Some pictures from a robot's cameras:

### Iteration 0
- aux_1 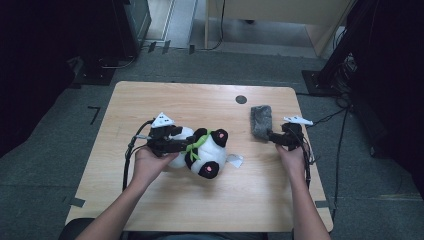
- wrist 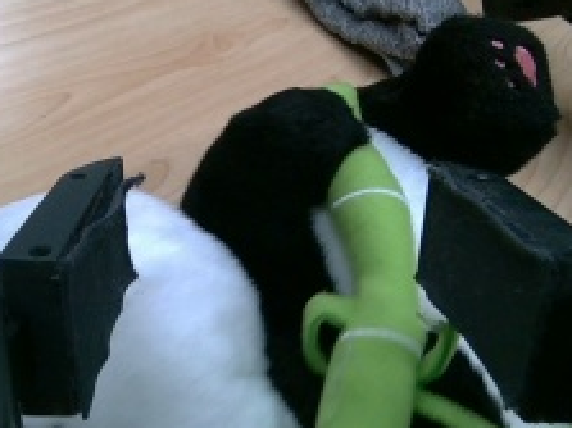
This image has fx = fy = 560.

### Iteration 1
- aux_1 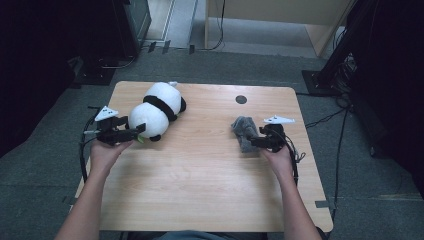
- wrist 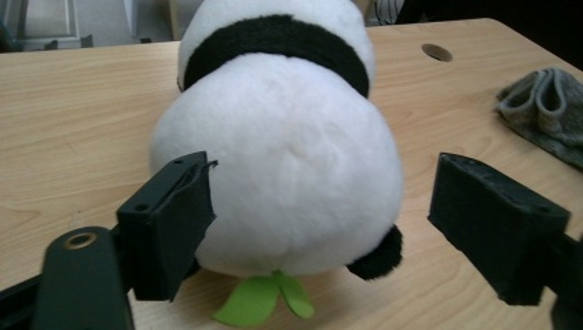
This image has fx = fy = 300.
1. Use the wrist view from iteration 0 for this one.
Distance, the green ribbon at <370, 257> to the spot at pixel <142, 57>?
About 0.228 meters.
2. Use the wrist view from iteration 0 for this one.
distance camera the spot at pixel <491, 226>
Depth: 0.085 meters.
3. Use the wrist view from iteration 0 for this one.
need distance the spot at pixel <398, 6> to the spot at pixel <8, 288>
Roughly 0.325 meters in a straight line.
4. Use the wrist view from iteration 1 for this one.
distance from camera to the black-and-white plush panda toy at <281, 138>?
Roughly 0.118 meters from the viewpoint.
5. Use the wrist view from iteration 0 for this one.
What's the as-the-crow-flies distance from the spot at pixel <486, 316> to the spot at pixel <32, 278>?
It comes to 0.064 meters.
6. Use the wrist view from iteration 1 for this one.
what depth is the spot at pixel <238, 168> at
Somewhere near 0.118 meters.
